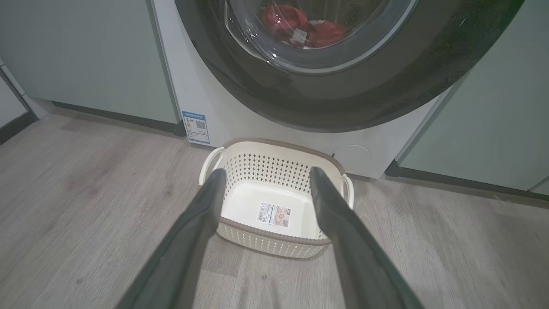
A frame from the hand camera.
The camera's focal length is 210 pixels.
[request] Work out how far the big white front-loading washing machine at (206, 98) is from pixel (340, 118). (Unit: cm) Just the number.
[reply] 34.5
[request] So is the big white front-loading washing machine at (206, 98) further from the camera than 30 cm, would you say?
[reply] yes
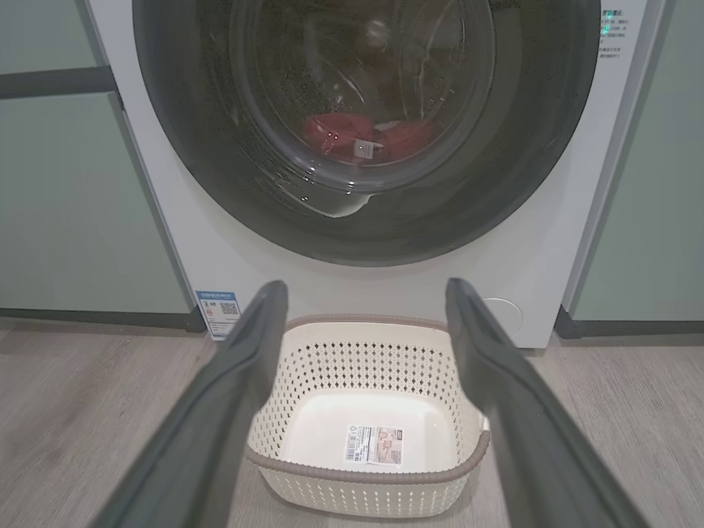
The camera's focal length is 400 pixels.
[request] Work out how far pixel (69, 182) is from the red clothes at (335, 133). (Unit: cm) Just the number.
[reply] 41.1
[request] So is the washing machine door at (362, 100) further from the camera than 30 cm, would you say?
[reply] yes
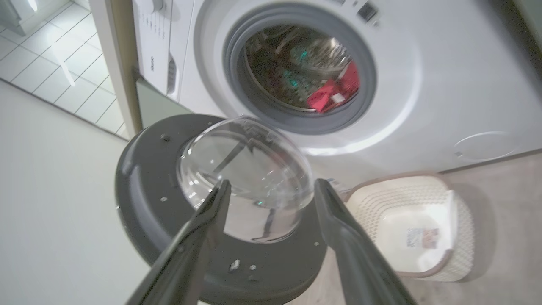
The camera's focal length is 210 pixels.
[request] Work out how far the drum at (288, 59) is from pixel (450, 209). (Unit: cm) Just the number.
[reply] 49.7
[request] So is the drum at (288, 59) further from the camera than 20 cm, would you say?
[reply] yes
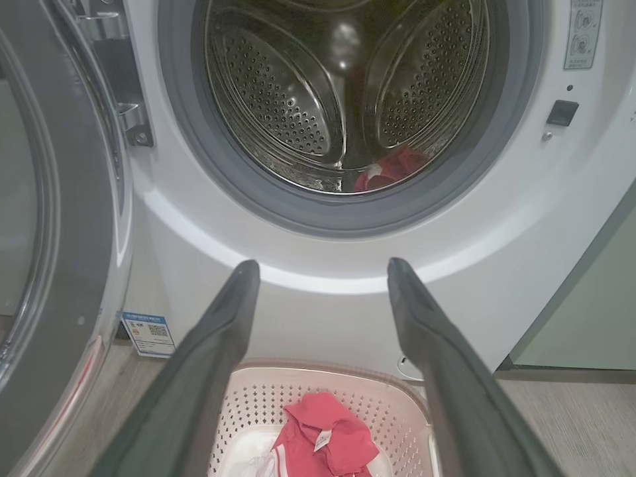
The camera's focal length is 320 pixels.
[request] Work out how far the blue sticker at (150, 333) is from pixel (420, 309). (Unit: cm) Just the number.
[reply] 56.1
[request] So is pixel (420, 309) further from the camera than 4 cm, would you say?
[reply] yes
